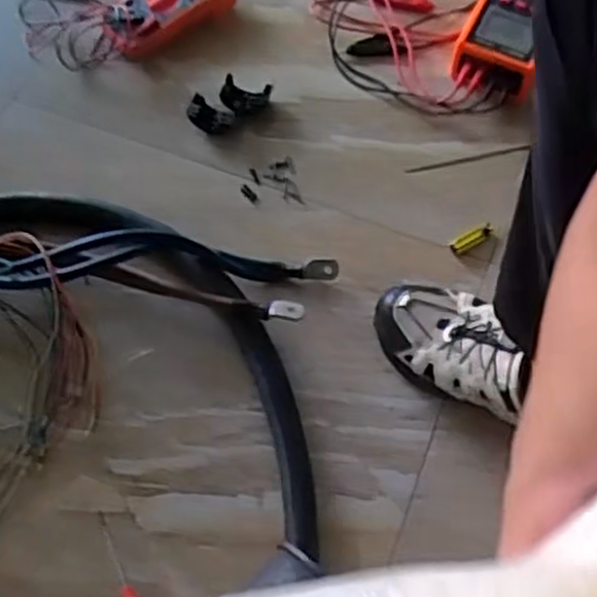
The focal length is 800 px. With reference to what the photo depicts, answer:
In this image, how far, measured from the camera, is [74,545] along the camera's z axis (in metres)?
0.744

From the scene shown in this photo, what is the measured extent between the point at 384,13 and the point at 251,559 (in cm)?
72.7

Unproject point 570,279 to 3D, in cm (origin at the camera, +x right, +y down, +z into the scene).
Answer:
(9.0, -0.6, 25.9)

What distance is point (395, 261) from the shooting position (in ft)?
2.916

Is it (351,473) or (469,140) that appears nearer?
(351,473)

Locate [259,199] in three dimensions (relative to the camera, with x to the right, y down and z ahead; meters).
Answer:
(-0.044, -0.115, 0.925)

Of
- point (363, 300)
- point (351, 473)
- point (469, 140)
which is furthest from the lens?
point (469, 140)

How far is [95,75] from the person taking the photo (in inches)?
40.04

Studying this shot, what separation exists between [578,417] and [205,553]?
565mm

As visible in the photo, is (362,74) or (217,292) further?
(362,74)

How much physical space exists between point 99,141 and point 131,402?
33.4 centimetres

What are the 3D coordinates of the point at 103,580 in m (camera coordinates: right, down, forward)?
(-0.175, 0.253, 0.730)

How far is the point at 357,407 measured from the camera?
0.798 meters

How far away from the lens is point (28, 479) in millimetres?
773

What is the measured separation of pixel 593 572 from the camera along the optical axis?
177mm

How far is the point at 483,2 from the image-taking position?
3.276 ft

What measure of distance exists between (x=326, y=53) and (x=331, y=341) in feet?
1.356

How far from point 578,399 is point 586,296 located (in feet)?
0.115

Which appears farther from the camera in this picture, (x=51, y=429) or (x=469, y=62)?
(x=469, y=62)

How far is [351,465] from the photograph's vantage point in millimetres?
772

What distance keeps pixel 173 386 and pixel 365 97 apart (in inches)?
17.55

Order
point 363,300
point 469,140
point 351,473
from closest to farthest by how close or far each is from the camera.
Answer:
1. point 351,473
2. point 363,300
3. point 469,140

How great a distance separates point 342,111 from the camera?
994mm
